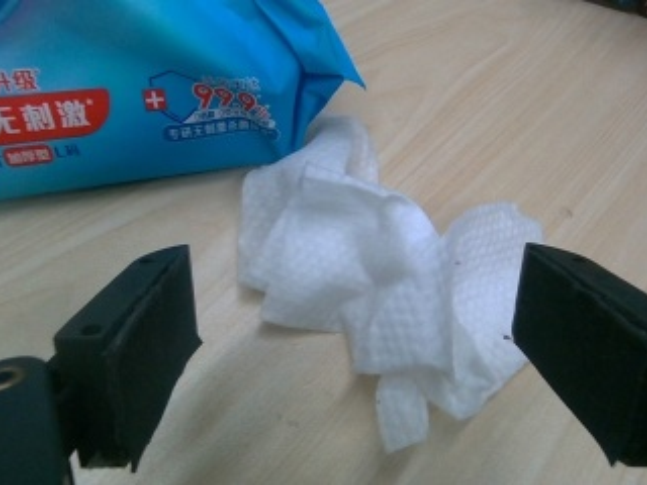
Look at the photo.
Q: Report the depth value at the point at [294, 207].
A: The point at [294, 207] sits 143 millimeters from the camera.
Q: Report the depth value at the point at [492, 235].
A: The point at [492, 235] sits 152 millimeters from the camera.
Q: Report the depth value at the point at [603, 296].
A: The point at [603, 296] sits 74 millimeters from the camera.
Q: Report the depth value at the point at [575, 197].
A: The point at [575, 197] sits 200 millimeters from the camera.
